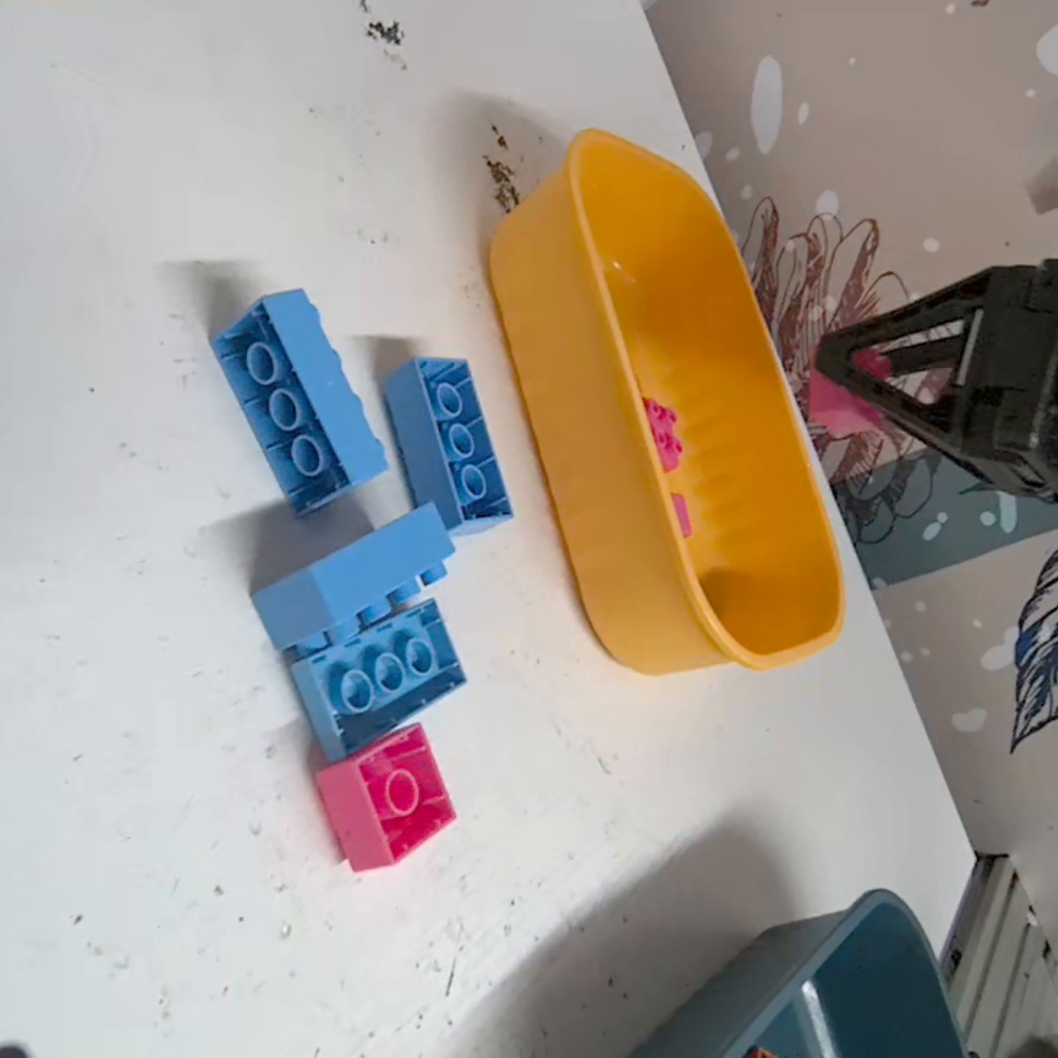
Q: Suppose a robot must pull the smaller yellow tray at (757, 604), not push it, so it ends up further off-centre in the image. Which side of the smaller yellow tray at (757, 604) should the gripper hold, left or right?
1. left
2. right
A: 2.
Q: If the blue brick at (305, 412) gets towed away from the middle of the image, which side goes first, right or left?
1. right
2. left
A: 2.
